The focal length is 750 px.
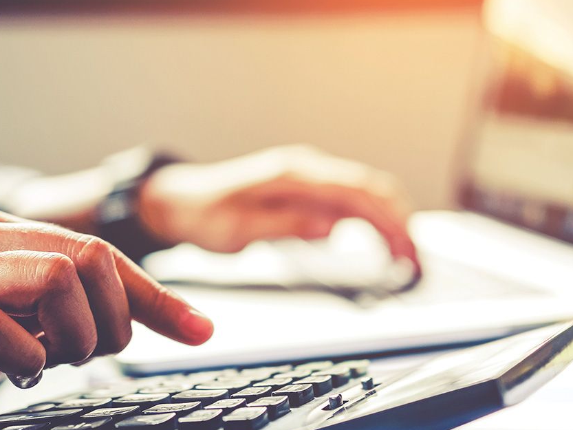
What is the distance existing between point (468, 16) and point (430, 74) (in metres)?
0.12

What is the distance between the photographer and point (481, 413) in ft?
0.91

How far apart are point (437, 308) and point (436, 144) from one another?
835 mm

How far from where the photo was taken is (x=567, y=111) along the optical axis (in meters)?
0.74

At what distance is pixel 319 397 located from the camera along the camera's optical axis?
1.10 feet

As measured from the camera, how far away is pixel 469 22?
1327 mm

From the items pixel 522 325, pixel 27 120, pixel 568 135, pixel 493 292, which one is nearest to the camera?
pixel 522 325

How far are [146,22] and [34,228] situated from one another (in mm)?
958

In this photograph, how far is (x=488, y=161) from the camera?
3.03 feet

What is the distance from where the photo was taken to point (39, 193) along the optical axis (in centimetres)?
94

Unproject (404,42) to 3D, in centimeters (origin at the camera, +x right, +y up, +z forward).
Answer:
(21, 31, 132)

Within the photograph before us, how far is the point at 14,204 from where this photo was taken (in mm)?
848

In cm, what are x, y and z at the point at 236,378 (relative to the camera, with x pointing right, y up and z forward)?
(-3, -8, 39)

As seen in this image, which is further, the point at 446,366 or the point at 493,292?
the point at 493,292

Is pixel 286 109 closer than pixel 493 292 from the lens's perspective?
No

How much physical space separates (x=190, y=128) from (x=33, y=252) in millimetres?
967

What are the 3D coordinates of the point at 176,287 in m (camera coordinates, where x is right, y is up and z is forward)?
(-0.10, -0.07, 0.71)

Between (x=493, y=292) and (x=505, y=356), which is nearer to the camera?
(x=505, y=356)

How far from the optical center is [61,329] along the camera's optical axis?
1.18 ft

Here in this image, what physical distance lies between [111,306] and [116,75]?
97 centimetres

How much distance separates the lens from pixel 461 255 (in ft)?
2.54

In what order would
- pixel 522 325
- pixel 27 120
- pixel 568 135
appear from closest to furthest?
pixel 522 325 < pixel 568 135 < pixel 27 120

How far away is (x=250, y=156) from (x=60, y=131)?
327 mm
